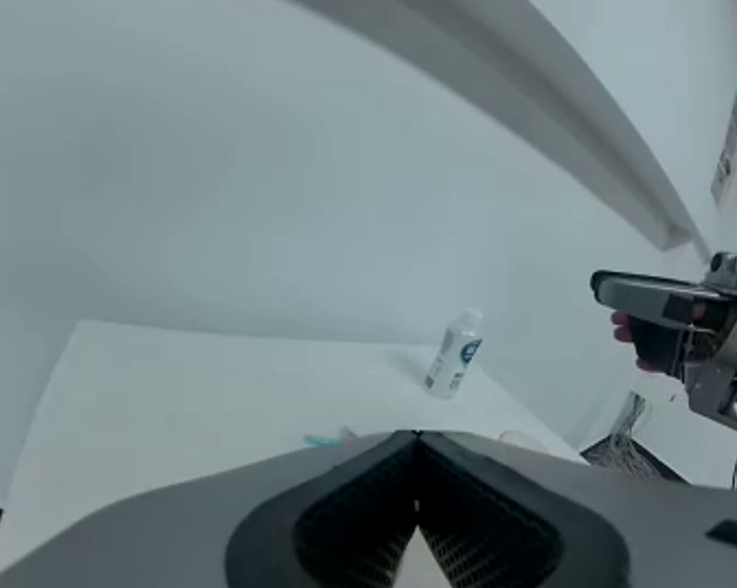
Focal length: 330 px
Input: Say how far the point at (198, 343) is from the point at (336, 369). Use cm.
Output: I'd say 24.2 centimetres.
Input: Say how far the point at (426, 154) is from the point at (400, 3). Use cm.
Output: I'd say 30.3 centimetres.
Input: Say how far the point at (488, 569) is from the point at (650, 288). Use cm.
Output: I'd say 22.9 centimetres.
